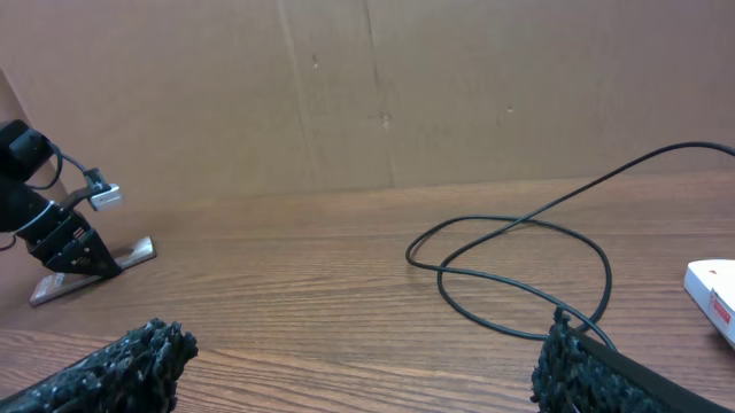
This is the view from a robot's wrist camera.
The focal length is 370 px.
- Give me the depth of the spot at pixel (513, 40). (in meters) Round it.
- 0.51 m
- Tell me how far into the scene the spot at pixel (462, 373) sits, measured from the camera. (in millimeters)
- 294 mm
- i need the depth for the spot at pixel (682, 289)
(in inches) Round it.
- 13 in
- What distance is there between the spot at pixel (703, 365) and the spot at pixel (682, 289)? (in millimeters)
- 86 mm
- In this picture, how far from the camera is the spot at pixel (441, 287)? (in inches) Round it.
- 15 in
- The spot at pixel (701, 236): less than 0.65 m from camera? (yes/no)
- yes
